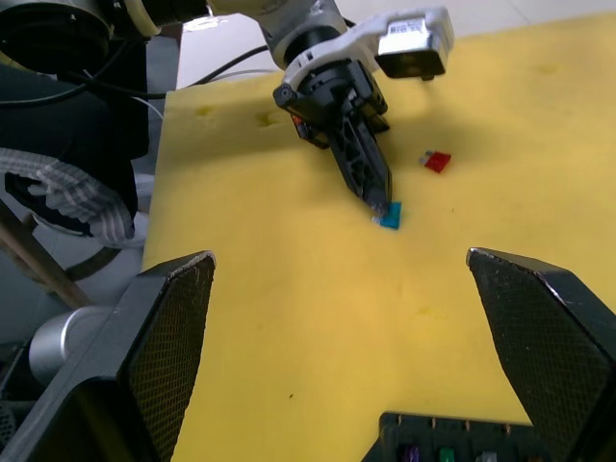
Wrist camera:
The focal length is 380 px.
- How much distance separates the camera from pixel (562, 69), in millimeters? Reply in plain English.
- The camera sees pixel (562, 69) at a depth of 339 mm.
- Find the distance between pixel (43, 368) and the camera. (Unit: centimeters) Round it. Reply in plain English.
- The estimated depth of pixel (43, 368) from the camera is 35 cm.
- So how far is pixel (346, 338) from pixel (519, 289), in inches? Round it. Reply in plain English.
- Between pixel (346, 338) and pixel (519, 289), the distance is 6 in.
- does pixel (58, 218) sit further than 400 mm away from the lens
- yes
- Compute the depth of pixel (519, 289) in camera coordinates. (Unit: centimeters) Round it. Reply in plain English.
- The camera sees pixel (519, 289) at a depth of 8 cm.
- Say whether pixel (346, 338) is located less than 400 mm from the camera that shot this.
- yes
